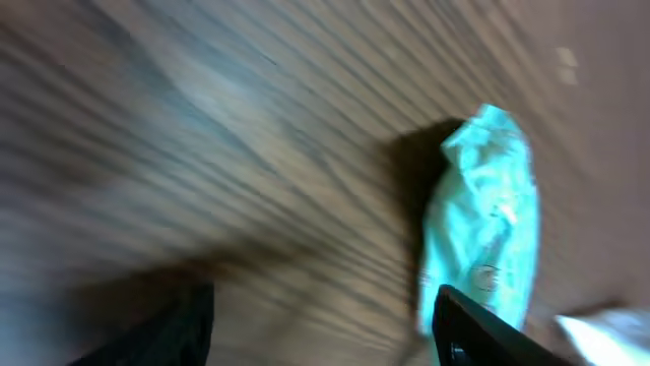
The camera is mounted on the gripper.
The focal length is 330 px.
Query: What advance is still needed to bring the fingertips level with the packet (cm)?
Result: That'd be 4.0 cm.
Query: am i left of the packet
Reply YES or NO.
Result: YES
